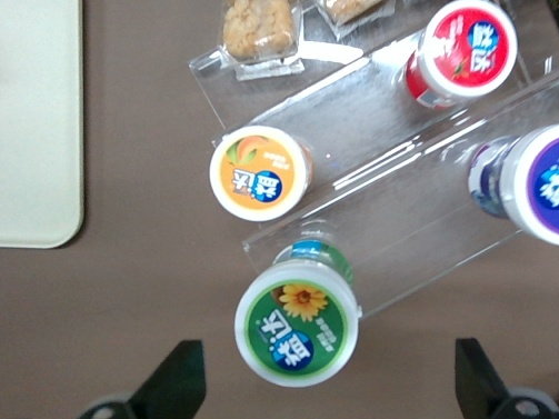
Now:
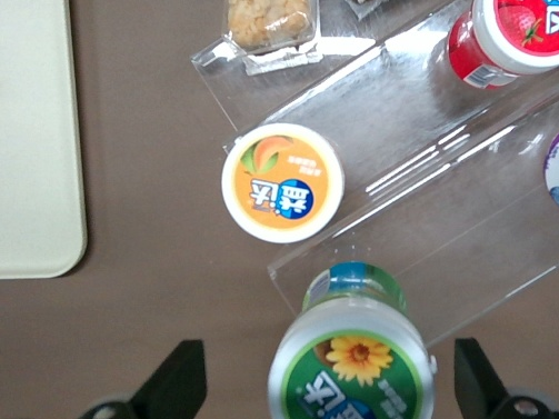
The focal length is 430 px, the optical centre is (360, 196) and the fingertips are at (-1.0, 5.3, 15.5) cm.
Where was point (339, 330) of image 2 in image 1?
[290, 279]
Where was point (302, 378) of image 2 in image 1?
[261, 313]
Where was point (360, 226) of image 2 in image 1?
[320, 212]
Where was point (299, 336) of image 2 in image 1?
[260, 282]
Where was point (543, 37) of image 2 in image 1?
[469, 73]
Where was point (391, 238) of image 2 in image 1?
[344, 224]
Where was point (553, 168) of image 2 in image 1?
[473, 175]
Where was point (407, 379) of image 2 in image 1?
[337, 318]
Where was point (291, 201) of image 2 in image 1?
[264, 188]
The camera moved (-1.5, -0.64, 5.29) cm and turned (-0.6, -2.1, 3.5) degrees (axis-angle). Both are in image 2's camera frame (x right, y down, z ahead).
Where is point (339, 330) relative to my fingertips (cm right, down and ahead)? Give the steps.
Same point in image 1: (290, 279)
Lens distortion: small
Without the rotation = (290, 279) rotated by (0.6, 2.1, -3.5) degrees = (311, 278)
Disparity in y = 278 − 330 = -52 px
Pixels from centre = 278 − 196 = 82 px
Depth = (focal length × move down − pixels from centre × move ahead) / disparity = (430 × (-0.64) − 82 × 5.29) / (-52) = (-275.2 − 433.78) / (-52) = -708.98 / (-52) = 13.6 cm
Right of the camera = (x − centre x) × depth / focal length = (339 − 360) × 13.6 / 430 = -0.7 cm
Down from the camera = (y − centre y) × depth / focal length = (330 − 196) × 13.6 / 430 = 4.2 cm
From the fingertips = (right, down, depth) − fingertips = (-0.7, 4.2, 13.6) − (-1.0, 5.3, 15.5) = (0.3, -1.1, -1.9) cm
Between the fingers? maybe
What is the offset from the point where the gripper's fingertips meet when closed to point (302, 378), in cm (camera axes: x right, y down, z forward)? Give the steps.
Same point in image 1: (261, 313)
Lens distortion: small
Without the rotation = (261, 313) rotated by (0.6, 2.1, -3.5) degrees = (285, 313)
Disparity in y = 313 − 378 = -65 px
Pixels from centre = 313 − 196 = 117 px
Depth = (focal length × move down − pixels from centre × move ahead) / disparity = (430 × (-0.64) − 117 × 5.29) / (-65) = (-275.2 − 618.93) / (-65) = -894.13 / (-65) = 13.8 cm
Right of the camera = (x − centre x) × depth / focal length = (302 − 360) × 13.8 / 430 = -1.9 cm
Down from the camera = (y − centre y) × depth / focal length = (378 − 196) × 13.8 / 430 = 5.8 cm
From the fingertips = (right, down, depth) − fingertips = (-1.9, 5.8, 13.8) − (-1.0, 5.3, 15.5) = (-0.9, 0.5, -1.7) cm
Between the fingers? yes
